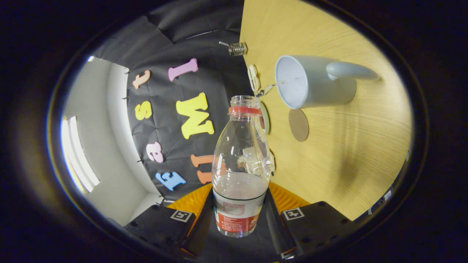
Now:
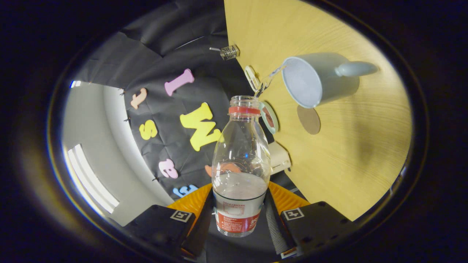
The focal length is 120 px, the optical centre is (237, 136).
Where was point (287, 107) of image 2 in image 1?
[280, 111]
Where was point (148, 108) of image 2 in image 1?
[148, 89]
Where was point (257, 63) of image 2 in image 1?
[261, 63]
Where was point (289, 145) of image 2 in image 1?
[276, 149]
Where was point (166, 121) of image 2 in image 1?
[162, 105]
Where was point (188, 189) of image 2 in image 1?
[170, 176]
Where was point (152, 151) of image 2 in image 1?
[143, 132]
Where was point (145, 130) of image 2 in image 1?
[140, 110]
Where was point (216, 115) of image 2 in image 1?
[211, 107]
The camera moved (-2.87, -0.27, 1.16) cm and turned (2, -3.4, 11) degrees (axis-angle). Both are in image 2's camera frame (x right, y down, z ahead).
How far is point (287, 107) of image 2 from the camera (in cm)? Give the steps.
Same point in image 1: (280, 111)
Lens distortion: too large to triangulate
Depth by eye: about 38.2 cm
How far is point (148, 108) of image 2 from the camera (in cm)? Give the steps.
Same point in image 1: (148, 89)
Lens distortion: too large to triangulate
Depth by eye: about 90.3 cm
